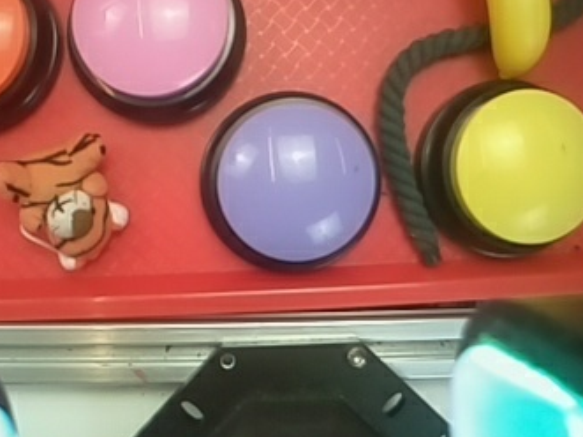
Point to a small plush tiger. column 64, row 203
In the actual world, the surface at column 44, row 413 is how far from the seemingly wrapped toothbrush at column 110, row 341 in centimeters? Not found.
Can you see a purple button? Yes.
Give a pixel on the yellow button, and its distance along the optical axis in centimeters. column 527, row 168, 26.5 cm
At which pixel can you see the pink button, and how far away, in centimeters? column 157, row 22, 25.2 cm
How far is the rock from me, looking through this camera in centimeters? Not in this picture.
Between the surface at column 87, row 300 and the surface at column 552, row 159, how far is it in centimeters? About 22.3 cm.
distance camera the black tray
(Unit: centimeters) No black tray visible.
